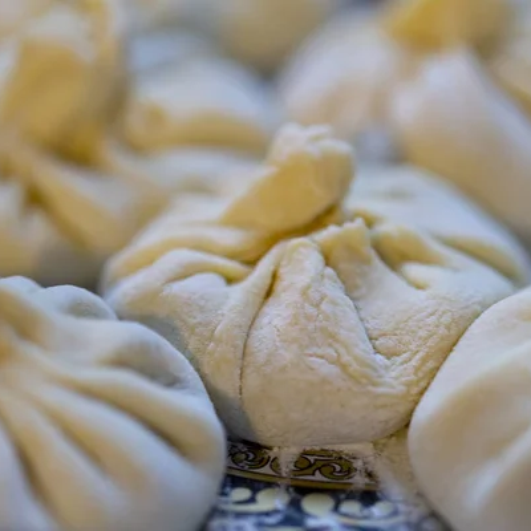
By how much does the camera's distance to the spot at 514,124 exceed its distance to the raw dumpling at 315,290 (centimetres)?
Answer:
5.9 cm
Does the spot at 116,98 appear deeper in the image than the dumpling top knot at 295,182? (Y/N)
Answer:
Y
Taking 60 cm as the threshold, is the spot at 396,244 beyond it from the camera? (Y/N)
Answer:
N
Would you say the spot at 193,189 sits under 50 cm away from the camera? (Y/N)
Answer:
Y
